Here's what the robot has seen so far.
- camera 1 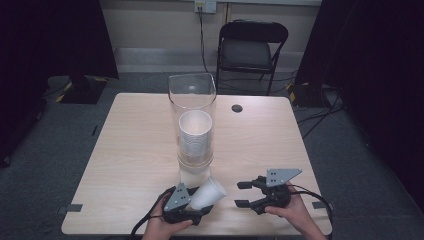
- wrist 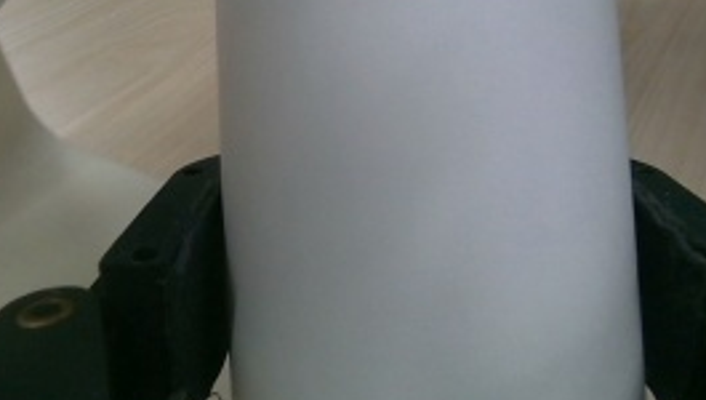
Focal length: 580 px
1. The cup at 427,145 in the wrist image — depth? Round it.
around 6cm
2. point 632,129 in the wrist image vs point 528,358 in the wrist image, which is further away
point 632,129 in the wrist image
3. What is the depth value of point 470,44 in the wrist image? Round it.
around 6cm
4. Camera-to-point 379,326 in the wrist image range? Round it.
around 6cm
